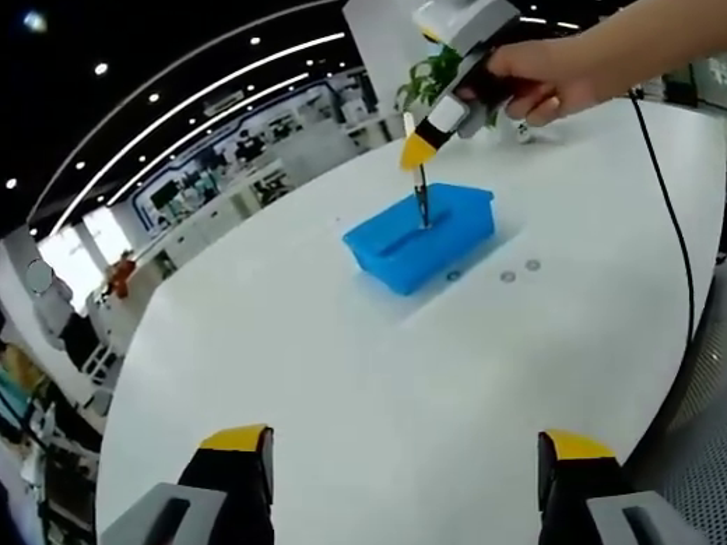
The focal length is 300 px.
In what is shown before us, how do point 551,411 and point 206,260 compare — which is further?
point 206,260

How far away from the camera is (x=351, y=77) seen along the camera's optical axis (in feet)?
14.44

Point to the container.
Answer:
(399, 252)

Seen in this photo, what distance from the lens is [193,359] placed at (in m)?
0.41

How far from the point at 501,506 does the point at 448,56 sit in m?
0.81

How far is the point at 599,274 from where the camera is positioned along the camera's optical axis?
0.22 meters

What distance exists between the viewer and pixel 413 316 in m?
0.29

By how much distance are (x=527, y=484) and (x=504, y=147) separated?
70.6 centimetres

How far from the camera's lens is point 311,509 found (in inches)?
6.62

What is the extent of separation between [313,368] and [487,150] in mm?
637

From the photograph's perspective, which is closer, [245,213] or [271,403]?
[271,403]

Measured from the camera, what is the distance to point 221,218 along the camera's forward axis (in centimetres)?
236.3

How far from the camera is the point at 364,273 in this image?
15.63 inches

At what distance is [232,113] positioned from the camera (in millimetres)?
4308

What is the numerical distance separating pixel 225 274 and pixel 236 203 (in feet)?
7.07

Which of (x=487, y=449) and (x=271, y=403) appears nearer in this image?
(x=487, y=449)

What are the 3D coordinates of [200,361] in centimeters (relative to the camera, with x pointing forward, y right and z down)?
(39.8, -26.0, 13.2)

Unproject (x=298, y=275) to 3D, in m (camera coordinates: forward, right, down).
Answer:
(0.474, -0.106, 0.005)
